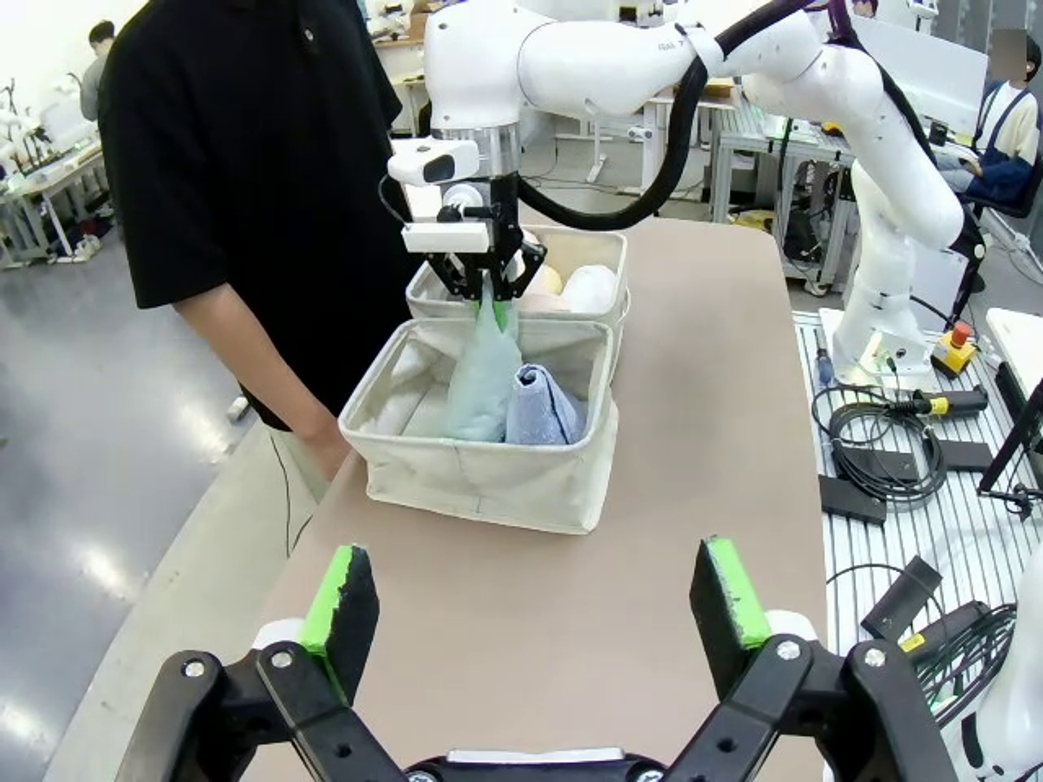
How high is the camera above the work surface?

0.548m

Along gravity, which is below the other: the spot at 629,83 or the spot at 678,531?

the spot at 678,531

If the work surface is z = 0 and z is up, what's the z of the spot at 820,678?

0.446m

